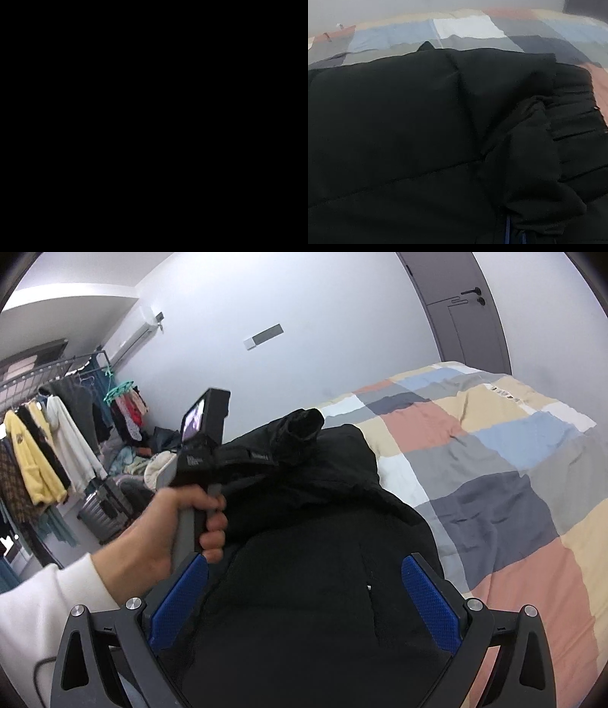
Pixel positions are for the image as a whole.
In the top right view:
> Along the viewing direction, how far away is the large black padded jacket at (366, 145)?
(a) 2.8 in (b) 8.6 in (c) 5.0 in
c
> i need the depth for point (402, 31)
(a) 5.4 in (b) 15.2 in (c) 9.1 in (d) 25.3 in
d
> At what distance from the camera does point (390, 204) appear?
(a) 3.2 in (b) 4.7 in
b
> Tell me how far it is between the large black padded jacket at (366, 145) and point (498, 96).
(a) 3.0 in (b) 17.9 in (c) 5.5 in (d) 9.9 in
a
